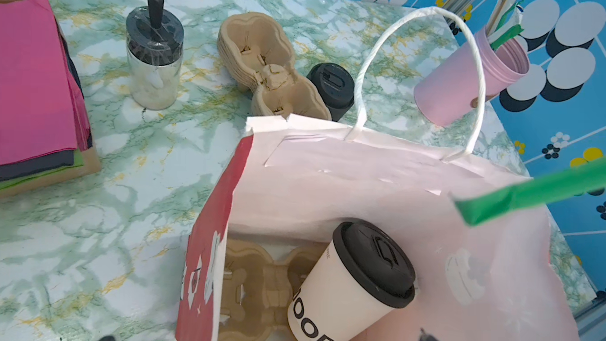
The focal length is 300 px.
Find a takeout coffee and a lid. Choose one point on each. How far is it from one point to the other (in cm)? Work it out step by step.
Takeout coffee: pixel (359, 282), depth ≈ 25.7 cm
Lid: pixel (377, 263), depth ≈ 25.9 cm
Difference across the image ≈ 2.2 cm
Depth difference = 25.9 - 25.7 = 0.2 cm
Straight-line distance = sqrt(difference across the image^2 + depth difference^2) = sqrt(2.2^2 + 0.2^2) = 2.2 cm
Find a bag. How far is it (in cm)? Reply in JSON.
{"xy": [311, 173], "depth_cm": 21.4}
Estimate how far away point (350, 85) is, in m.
0.503
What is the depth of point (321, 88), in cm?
47.8
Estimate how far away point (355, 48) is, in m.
0.627
